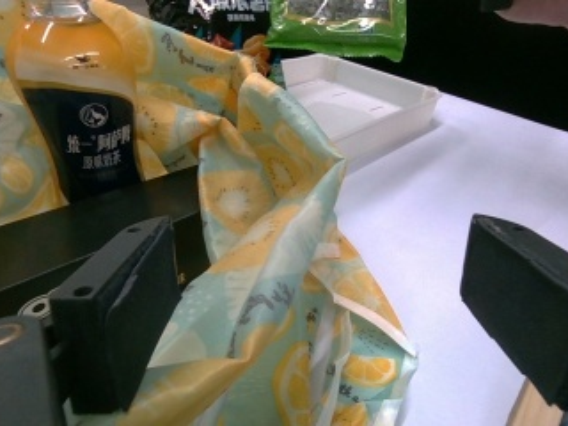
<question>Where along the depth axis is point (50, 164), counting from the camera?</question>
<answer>About 0.206 m.</answer>
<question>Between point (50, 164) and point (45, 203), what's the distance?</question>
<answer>About 0.021 m.</answer>
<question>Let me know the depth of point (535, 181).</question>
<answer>About 0.424 m.</answer>
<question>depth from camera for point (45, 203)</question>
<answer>About 0.206 m.</answer>
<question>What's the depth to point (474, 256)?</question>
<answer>About 0.093 m.</answer>
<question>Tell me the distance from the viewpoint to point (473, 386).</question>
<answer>About 0.211 m.</answer>
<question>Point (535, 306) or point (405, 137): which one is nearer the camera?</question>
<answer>Point (535, 306).</answer>
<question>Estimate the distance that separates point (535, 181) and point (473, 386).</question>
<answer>About 0.304 m.</answer>
